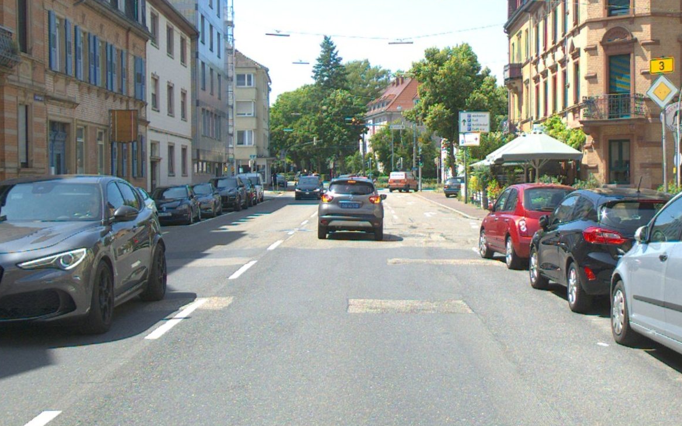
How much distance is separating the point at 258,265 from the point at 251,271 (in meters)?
1.28

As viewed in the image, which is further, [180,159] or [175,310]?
[180,159]

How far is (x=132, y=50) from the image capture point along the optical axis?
138 feet

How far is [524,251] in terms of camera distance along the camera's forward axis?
16.7 m

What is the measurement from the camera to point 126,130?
3883 centimetres

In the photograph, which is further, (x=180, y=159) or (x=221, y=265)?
(x=180, y=159)

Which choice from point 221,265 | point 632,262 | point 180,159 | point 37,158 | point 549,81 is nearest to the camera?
point 632,262

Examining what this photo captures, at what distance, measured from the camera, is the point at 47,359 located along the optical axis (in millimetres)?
8459

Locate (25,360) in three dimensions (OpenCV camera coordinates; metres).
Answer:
(-2.79, 1.25, 8.56)

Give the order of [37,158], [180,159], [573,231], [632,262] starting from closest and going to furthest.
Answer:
[632,262], [573,231], [37,158], [180,159]

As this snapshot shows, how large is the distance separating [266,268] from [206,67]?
44645mm

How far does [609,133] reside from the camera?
39.8 m

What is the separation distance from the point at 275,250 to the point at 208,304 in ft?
30.2

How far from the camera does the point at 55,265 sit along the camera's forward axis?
980 centimetres

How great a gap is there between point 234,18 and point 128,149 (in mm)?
32957

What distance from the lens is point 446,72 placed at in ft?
260

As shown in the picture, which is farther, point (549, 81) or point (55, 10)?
point (549, 81)

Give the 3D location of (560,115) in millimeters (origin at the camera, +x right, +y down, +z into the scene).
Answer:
(11000, -4643, 46647)

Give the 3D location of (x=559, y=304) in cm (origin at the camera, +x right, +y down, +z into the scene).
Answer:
(277, 110, 1184)

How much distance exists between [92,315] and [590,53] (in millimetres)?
33740

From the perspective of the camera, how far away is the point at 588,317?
10.8m

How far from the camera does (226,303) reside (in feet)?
39.4

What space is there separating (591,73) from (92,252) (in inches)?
1328
